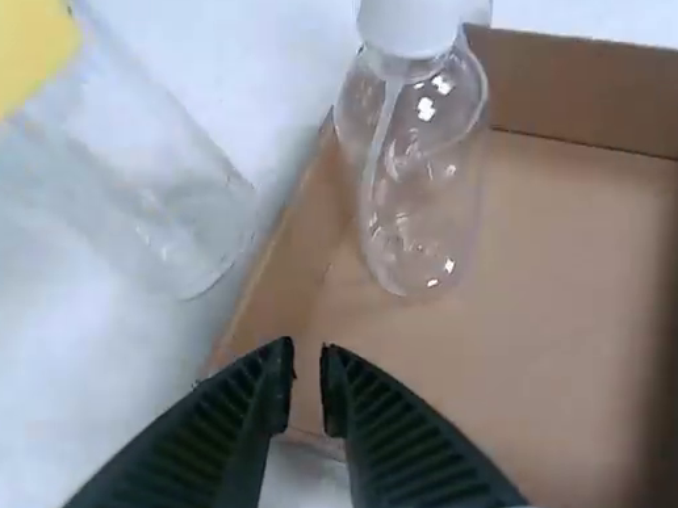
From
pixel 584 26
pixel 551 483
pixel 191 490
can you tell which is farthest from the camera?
pixel 584 26

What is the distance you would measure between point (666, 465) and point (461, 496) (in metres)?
0.155

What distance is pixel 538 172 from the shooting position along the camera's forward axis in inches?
10.49

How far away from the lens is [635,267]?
0.239m

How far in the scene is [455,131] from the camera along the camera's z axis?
0.588ft

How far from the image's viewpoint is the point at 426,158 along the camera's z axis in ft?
0.607

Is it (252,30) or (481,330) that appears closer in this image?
(481,330)

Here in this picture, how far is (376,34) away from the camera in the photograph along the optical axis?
0.151 meters

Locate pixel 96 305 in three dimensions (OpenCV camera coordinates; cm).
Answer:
(-10.3, 2.2, 24.9)

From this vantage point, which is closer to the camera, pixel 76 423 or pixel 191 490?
pixel 191 490

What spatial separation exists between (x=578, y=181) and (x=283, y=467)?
17.3cm

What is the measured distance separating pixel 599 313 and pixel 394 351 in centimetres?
8.1

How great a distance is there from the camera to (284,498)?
7.97 inches

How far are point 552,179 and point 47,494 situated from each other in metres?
0.239

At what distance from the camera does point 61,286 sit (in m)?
0.256

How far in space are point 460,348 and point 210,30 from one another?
0.222 metres

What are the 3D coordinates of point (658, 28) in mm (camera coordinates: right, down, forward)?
(158, -111, 299)

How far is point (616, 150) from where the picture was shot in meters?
0.271

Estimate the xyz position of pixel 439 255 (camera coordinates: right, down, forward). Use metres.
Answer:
(0.039, 0.001, 0.231)

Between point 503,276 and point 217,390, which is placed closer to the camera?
point 217,390

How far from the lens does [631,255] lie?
0.241 meters

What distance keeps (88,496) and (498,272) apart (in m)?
0.191

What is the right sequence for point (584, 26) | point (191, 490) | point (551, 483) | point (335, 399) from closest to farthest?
point (191, 490) < point (335, 399) < point (551, 483) < point (584, 26)
